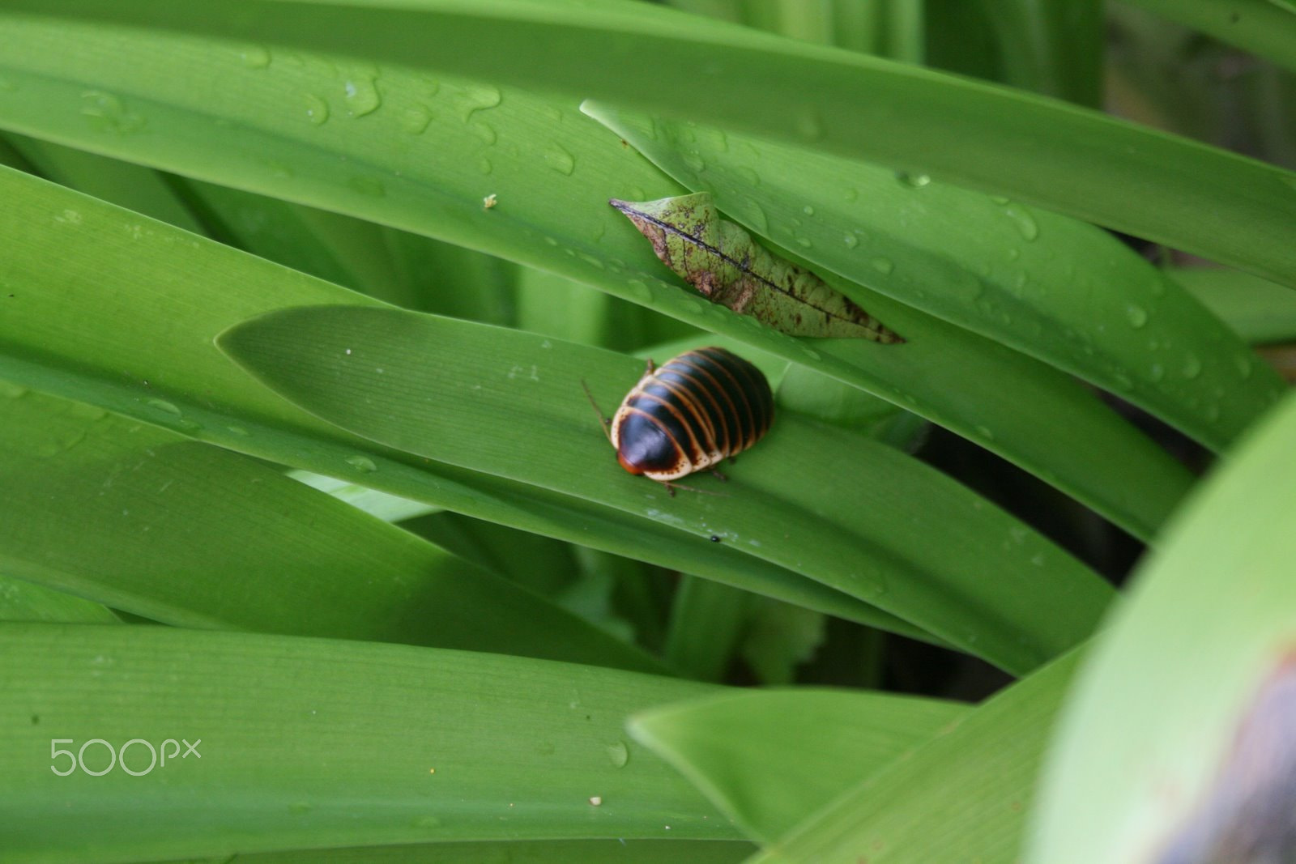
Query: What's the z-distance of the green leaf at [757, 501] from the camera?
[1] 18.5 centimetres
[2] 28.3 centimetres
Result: 1
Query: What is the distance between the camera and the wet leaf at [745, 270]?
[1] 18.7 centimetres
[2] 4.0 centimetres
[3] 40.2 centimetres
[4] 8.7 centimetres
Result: 1
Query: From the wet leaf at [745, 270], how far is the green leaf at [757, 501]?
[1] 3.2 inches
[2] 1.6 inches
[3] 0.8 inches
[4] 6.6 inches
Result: 2
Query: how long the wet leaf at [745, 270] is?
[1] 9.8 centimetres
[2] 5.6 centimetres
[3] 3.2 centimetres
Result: 2
